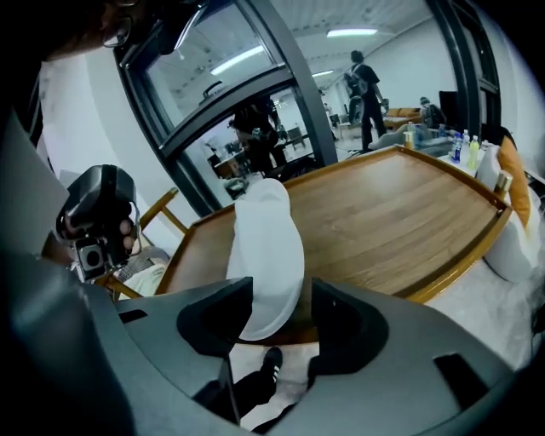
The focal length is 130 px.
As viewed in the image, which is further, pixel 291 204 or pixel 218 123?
pixel 218 123

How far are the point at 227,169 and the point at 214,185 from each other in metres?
2.772

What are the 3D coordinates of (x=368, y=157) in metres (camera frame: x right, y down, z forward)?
(0.214, -0.143, 0.251)

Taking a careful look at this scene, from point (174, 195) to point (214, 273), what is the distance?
0.991 feet

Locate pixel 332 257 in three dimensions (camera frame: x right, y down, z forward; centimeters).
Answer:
(6.3, 4.6, 13.8)

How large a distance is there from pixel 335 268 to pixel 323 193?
0.478ft

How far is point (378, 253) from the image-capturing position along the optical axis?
11.6 cm

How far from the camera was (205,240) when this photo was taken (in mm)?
284

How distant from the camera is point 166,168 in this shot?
24.77 inches

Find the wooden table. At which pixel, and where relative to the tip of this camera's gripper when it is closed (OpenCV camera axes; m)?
[384,222], offset (0.144, -0.047, 0.031)

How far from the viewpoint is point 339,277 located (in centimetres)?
11.9

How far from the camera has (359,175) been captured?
225 mm

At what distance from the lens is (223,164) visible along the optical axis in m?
3.369

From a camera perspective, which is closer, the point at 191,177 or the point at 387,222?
the point at 387,222

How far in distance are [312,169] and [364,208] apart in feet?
1.632

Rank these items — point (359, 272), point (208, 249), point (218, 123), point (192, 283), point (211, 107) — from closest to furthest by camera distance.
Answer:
point (359, 272) < point (192, 283) < point (208, 249) < point (211, 107) < point (218, 123)

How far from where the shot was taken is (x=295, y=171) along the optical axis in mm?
700

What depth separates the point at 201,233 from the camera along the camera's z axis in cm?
31.8
